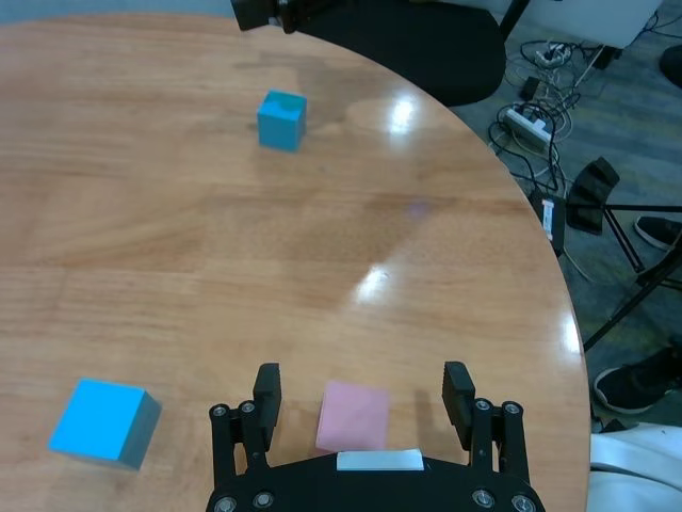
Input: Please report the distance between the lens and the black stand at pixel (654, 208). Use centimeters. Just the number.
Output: 108.1
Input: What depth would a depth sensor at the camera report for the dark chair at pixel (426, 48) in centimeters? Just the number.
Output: 104.3
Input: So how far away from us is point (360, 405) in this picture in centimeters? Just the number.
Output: 18.9
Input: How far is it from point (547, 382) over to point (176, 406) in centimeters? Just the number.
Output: 20.2
